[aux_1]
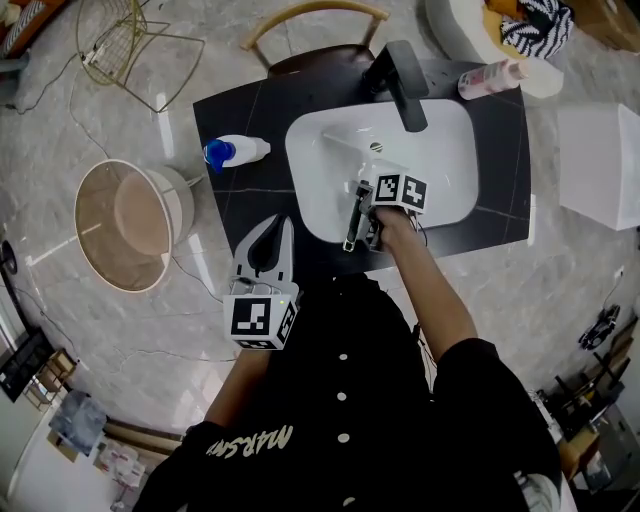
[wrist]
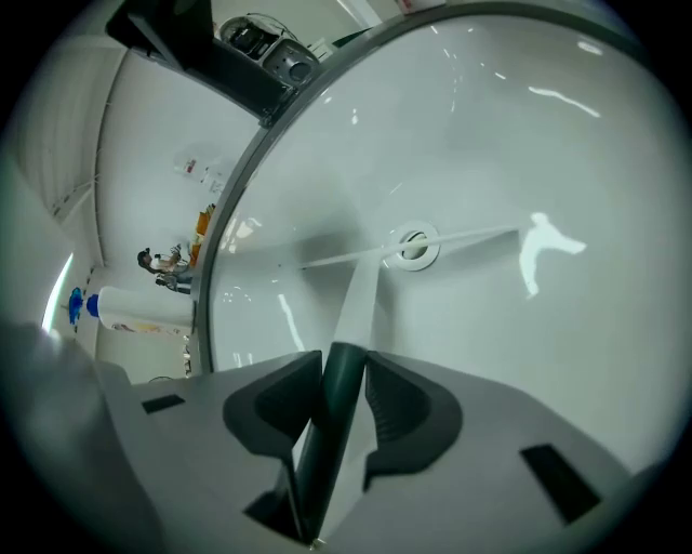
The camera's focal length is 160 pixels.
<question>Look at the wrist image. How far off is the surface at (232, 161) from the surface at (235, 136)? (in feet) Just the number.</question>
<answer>1.2</answer>
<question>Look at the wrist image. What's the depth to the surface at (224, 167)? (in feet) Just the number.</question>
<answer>5.5</answer>
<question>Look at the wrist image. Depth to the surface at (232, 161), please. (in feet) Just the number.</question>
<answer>5.7</answer>
